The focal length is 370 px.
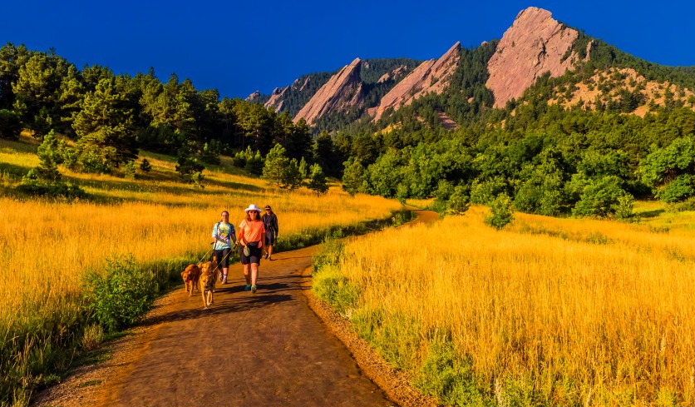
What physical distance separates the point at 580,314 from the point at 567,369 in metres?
1.48

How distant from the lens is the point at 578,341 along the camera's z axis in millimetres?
4461

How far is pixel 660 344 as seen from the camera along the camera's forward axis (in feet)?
14.1

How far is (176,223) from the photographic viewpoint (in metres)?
16.6

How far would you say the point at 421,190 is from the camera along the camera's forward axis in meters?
63.3

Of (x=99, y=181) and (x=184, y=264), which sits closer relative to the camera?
(x=184, y=264)

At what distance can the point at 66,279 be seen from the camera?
7368mm

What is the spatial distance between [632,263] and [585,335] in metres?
7.49

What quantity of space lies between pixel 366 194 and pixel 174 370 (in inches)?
2590

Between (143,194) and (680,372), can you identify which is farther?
(143,194)

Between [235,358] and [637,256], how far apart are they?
12938 mm

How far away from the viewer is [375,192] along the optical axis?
72.2m

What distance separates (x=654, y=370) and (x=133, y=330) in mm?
7230

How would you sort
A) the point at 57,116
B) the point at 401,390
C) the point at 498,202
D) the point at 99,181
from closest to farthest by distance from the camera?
1. the point at 401,390
2. the point at 498,202
3. the point at 99,181
4. the point at 57,116

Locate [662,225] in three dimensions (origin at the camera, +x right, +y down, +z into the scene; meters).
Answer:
(28.38, 2.02, 32.38)

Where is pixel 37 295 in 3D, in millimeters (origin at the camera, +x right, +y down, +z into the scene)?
(-5043, 1484, 6309)

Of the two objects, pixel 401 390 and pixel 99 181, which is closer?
pixel 401 390

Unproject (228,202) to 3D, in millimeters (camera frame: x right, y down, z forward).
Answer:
(-9318, -92, 29468)

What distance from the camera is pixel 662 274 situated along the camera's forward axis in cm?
811

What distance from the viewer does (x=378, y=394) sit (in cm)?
425

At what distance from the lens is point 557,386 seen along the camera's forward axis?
3706 millimetres

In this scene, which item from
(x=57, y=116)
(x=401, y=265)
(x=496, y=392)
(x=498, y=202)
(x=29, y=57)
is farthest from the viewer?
(x=29, y=57)

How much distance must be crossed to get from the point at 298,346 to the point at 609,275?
22.5 ft
